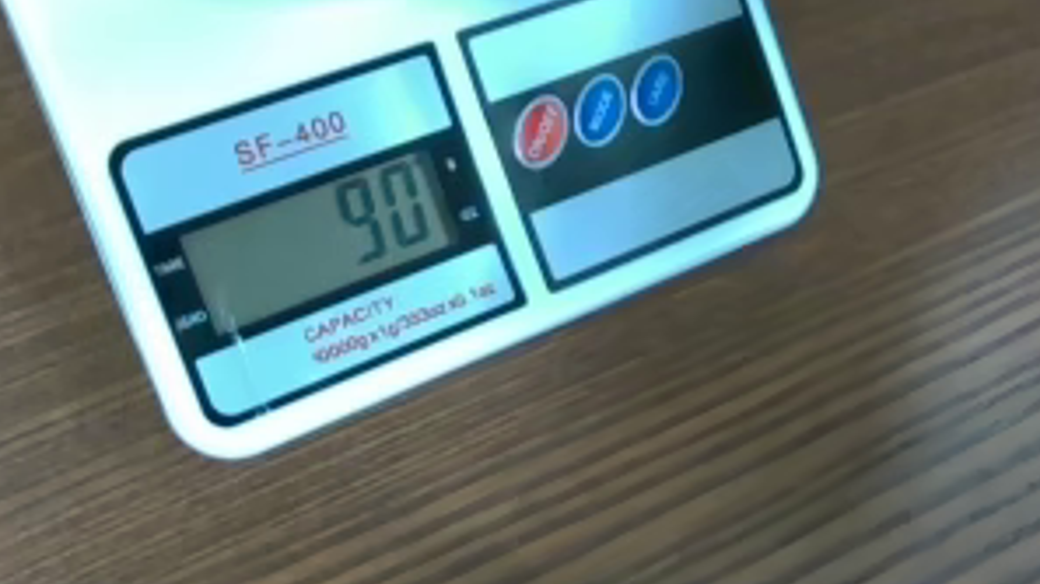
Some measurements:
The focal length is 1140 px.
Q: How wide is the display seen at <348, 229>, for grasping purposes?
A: 0.8 inches.
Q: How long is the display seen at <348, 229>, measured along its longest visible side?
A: 2.0 inches.
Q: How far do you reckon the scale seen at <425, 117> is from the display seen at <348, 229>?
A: 1.1 inches.
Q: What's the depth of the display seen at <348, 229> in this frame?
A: 8.6 inches.
